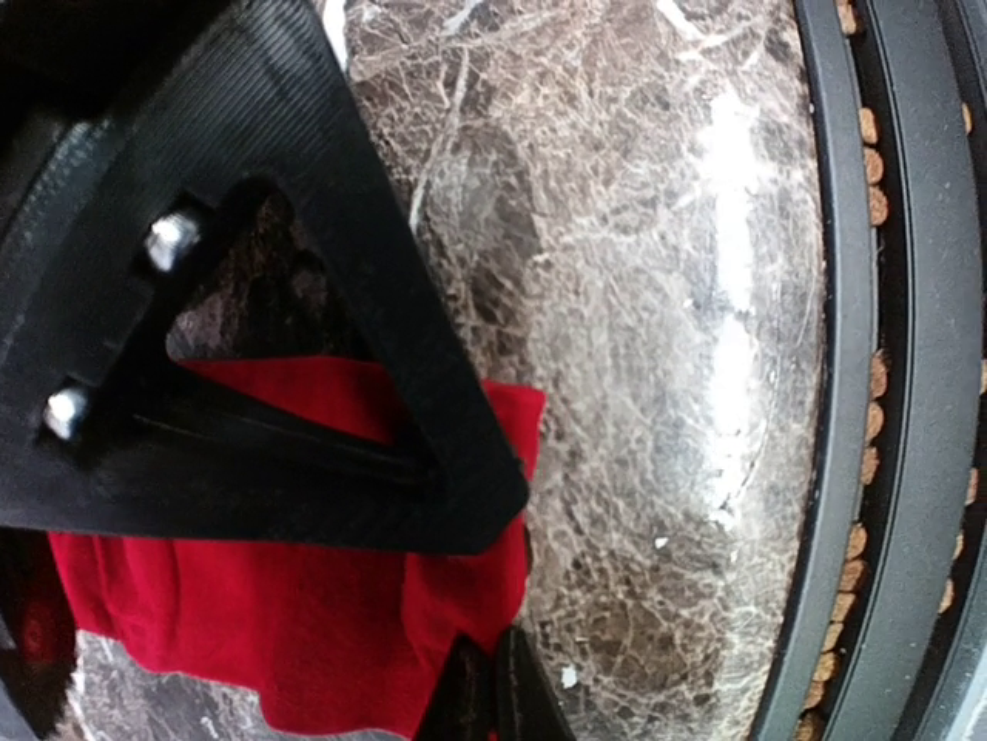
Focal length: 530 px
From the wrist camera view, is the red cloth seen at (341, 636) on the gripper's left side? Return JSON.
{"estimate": true}
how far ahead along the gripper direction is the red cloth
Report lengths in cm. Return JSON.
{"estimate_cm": 0.7}
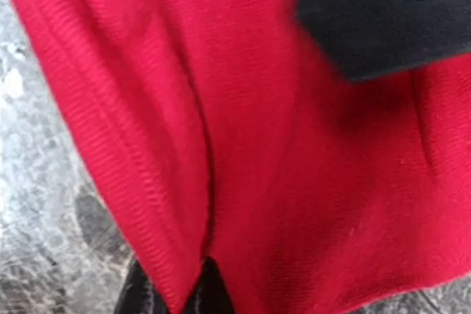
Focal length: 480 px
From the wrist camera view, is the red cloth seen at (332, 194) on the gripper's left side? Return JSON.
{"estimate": false}
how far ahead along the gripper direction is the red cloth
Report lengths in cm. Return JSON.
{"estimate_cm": 1.8}
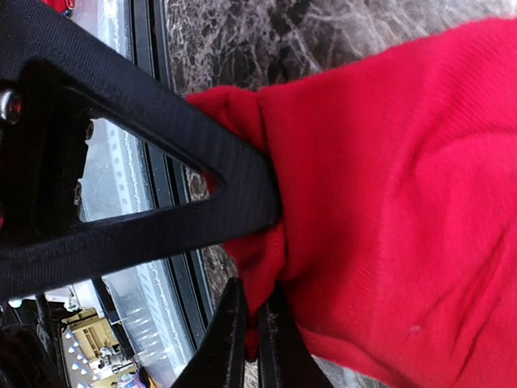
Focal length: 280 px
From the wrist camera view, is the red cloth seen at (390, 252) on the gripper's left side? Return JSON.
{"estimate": false}
